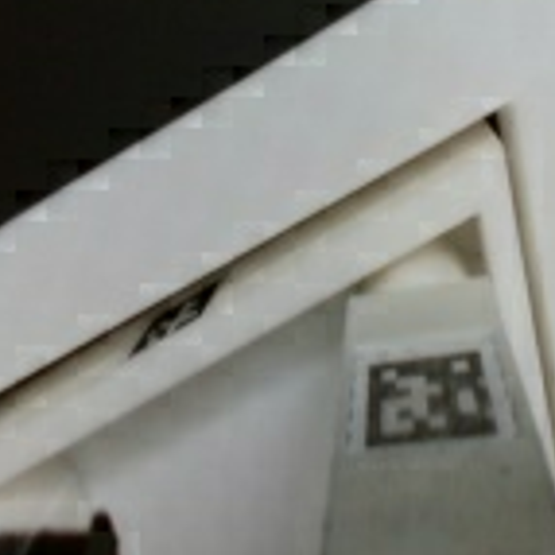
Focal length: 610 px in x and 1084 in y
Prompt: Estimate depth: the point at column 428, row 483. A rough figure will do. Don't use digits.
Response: eighty-one millimetres

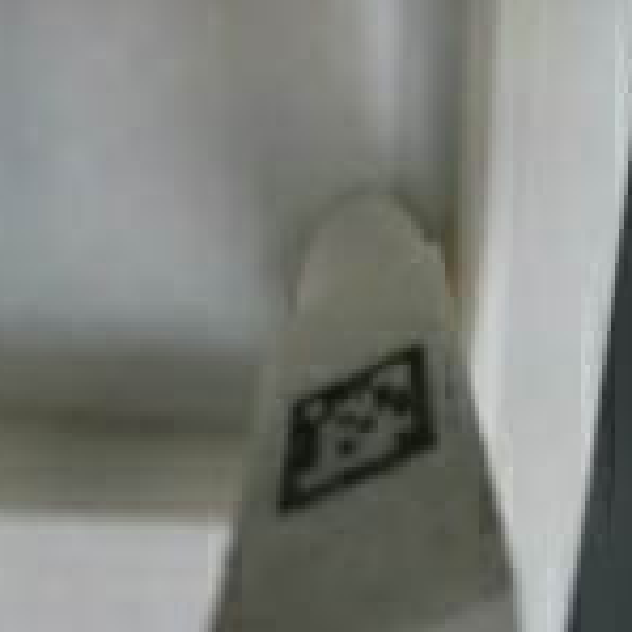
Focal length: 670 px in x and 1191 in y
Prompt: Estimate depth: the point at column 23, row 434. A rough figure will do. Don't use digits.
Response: one hundred fifty-five millimetres

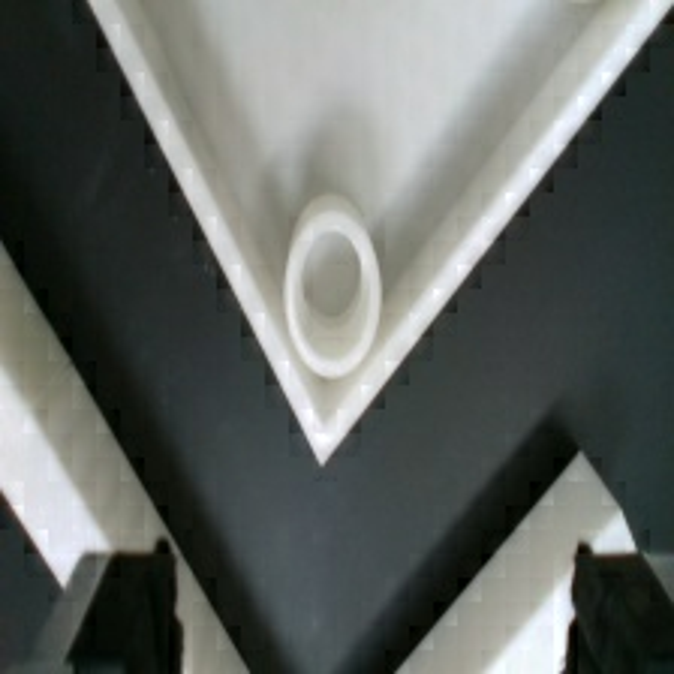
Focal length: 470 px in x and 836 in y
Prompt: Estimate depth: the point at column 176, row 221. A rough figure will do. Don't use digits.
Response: one hundred eighty-three millimetres

